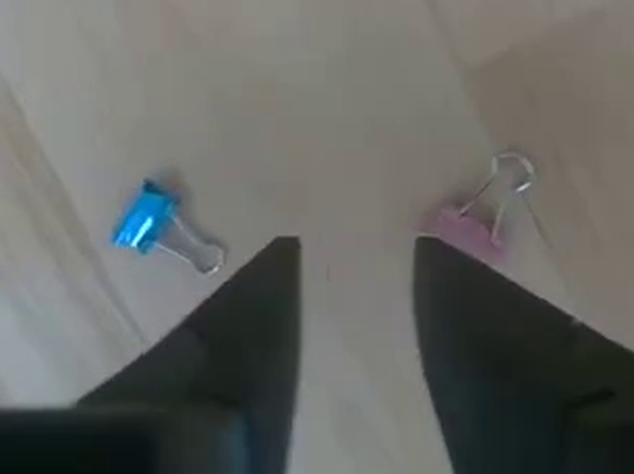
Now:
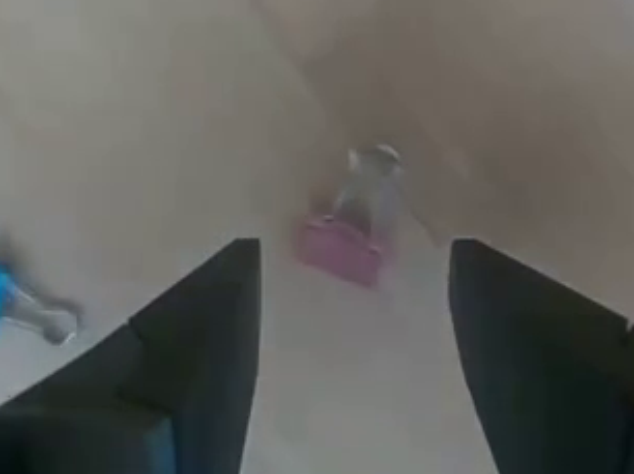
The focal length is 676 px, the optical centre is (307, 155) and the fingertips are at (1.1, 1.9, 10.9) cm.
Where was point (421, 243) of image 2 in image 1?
[535, 245]
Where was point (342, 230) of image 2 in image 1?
[470, 224]
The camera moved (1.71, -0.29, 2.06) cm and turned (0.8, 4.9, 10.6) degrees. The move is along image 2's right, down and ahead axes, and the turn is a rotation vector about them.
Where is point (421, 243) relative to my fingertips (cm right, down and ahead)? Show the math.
Match in image 1: (535, 245)
Lens distortion: small
Corrected for the turn = (535, 245) rotated by (-0.8, -4.9, -10.6) degrees = (486, 215)
Disparity in x = 486 - 421 = 65 px
Pixels from centre = 486 - 307 = 179 px
Depth = (focal length * move right - pixels from centre * move ahead) / disparity = (676 * 1.71 - 179 * 2.06) / 65 = (1155.96 - 368.74) / 65 = 787.22 / 65 = 12.1 cm
Right of the camera = (x - centre x) * depth / focal length = (421 - 307) * 12.1 / 676 = 2.0 cm
Down from the camera = (y - centre y) * depth / focal length = (243 - 155) * 12.1 / 676 = 1.6 cm
Offset = (right, down, depth) - fingertips = (2.0, 1.6, 12.1) - (1.1, 1.9, 10.9) = (0.9, -0.3, 1.2) cm
Between the fingers? maybe
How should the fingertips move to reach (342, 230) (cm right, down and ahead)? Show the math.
Match in image 1: (470, 224)
Lens distortion: small
Corrected for the turn = (470, 224) rotated by (-0.8, -4.9, -10.6) degrees = (421, 207)
Disparity in x = 421 - 342 = 79 px
Pixels from centre = 421 - 307 = 114 px
Depth = (focal length * move right - pixels from centre * move ahead) / disparity = (676 * 1.71 - 114 * 2.06) / 79 = (1155.96 - 234.84) / 79 = 921.12 / 79 = 11.7 cm
Right of the camera = (x - centre x) * depth / focal length = (342 - 307) * 11.7 / 676 = 0.6 cm
Down from the camera = (y - centre y) * depth / focal length = (230 - 155) * 11.7 / 676 = 1.3 cm
Offset = (right, down, depth) - fingertips = (0.6, 1.3, 11.7) - (1.1, 1.9, 10.9) = (-0.5, -0.6, 0.8) cm
Between the fingers? maybe
